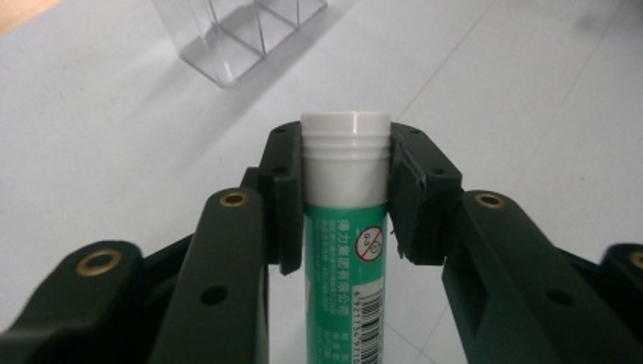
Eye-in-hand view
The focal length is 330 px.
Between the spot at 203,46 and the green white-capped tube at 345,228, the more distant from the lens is the spot at 203,46.
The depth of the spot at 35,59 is 258mm.
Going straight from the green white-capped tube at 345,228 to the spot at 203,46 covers 194mm.
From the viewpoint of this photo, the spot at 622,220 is 213mm away.
